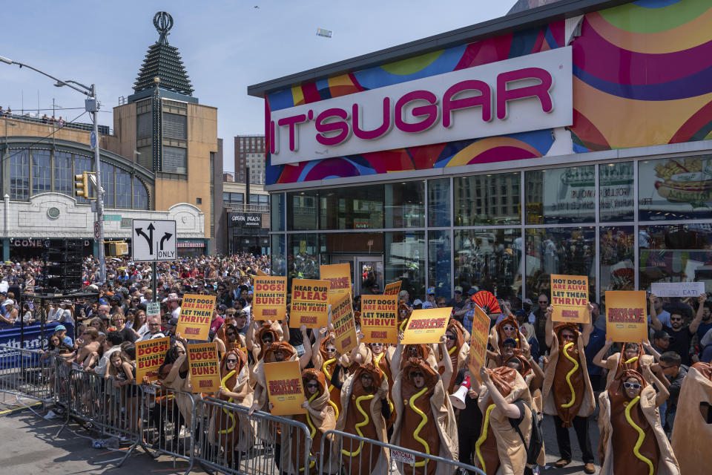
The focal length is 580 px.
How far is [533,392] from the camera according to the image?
6500 millimetres

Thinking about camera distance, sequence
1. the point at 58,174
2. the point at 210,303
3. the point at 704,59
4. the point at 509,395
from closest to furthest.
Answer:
the point at 509,395 → the point at 210,303 → the point at 704,59 → the point at 58,174

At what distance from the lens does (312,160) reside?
1717 centimetres

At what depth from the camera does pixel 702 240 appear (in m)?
10.7

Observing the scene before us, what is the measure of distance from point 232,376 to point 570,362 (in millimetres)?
4212

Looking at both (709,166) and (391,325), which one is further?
(709,166)

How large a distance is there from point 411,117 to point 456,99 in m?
1.38

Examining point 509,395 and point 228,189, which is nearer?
point 509,395

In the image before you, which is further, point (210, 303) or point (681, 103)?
point (681, 103)

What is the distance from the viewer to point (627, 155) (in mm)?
11406

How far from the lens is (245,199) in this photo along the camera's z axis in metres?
67.9

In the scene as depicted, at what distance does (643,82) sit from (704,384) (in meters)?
7.50

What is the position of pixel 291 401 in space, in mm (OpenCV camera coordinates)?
(-685, 1753, 6176)

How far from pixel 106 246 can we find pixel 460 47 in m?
43.0

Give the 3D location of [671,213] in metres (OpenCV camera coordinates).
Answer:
(6.04, -0.46, 11.09)

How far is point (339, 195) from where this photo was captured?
1677 centimetres

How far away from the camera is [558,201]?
12.5 m

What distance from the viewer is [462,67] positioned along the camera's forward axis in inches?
550

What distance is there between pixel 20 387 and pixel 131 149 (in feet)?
170

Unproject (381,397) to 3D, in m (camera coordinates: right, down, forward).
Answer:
(0.26, 1.65, 5.99)

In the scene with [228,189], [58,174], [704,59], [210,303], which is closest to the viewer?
[210,303]

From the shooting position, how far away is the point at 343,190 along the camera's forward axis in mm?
16656

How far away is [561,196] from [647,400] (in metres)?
7.61
